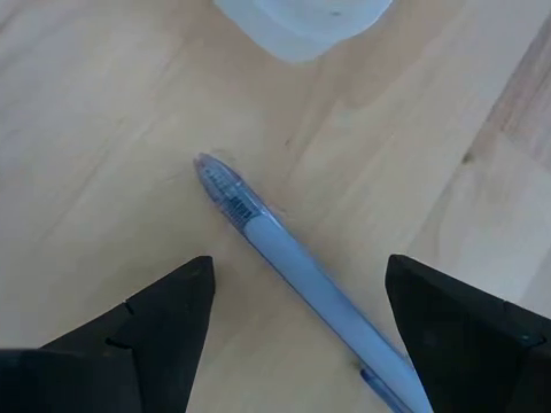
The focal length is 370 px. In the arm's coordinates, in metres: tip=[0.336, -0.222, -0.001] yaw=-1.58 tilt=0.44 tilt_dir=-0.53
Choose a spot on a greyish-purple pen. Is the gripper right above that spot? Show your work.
Greyish-purple pen: at (281, 246)
Going straight down, the gripper lands at: (295, 275)
Error right in the picture ≈ -0.005 m
Error up in the picture ≈ 0.009 m
Picture right, in the arm's axes = (cos(yaw), sin(yaw)) = (cos(-1.58), sin(-1.58)) = (-0.009, -1.000)
Picture up, in the arm's axes = (-sin(yaw), cos(yaw)) = (1.000, -0.009)
Move = error right × picture right + error up × picture up = -0.005 × (-0.009, -1.000) + 0.009 × (1.000, -0.009) = (0.009, 0.005) m
Goal = tip + move = (0.336, -0.222) + (0.009, 0.005) = (0.345, -0.217) m
Distance to move = √(0.009² + 0.005²) = 0.010 m
Lined up (within 0.02 m)? 0.010 < 0.02, so yes
